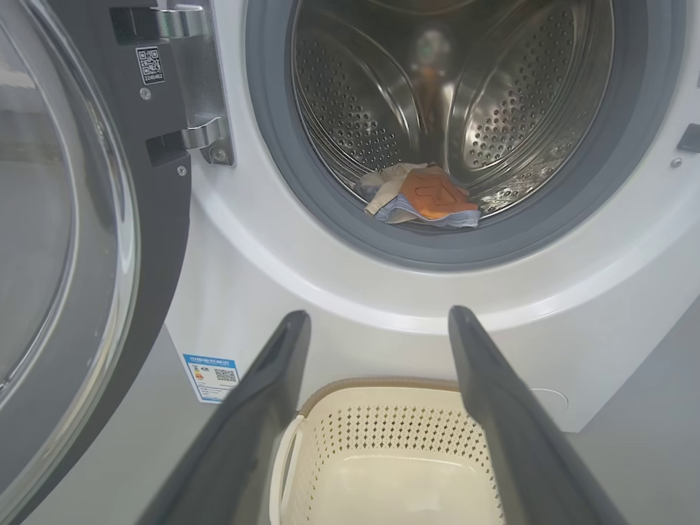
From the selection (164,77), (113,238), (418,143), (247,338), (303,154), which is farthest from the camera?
(418,143)

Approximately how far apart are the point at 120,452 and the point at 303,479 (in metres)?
0.265

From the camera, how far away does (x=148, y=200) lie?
9.57 inches

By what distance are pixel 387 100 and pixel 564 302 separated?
16.79 inches

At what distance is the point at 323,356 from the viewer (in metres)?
0.434

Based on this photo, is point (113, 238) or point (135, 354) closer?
point (113, 238)

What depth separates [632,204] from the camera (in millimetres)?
291

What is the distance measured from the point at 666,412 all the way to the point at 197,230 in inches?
29.06

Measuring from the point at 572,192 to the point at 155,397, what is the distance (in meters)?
0.615

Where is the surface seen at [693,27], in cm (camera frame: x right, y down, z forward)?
(24.1, -16.7, 20.8)

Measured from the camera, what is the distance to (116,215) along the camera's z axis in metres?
0.163

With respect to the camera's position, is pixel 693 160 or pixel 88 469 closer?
pixel 693 160

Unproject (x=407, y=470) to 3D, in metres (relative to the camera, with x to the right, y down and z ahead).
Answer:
(0.079, 0.287, 0.482)

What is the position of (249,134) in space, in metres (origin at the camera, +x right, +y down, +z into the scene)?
(-0.082, -0.105, 0.298)

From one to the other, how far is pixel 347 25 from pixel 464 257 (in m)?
0.387

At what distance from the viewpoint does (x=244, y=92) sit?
0.911 feet

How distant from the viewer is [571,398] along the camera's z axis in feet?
1.449

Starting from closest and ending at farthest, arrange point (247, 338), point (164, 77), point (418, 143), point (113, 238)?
1. point (113, 238)
2. point (164, 77)
3. point (247, 338)
4. point (418, 143)

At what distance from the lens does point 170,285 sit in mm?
293

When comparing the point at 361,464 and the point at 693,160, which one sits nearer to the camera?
the point at 693,160

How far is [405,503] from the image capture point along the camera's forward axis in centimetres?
45.1

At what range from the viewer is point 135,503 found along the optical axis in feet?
1.438

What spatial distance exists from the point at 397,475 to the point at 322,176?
40.8cm
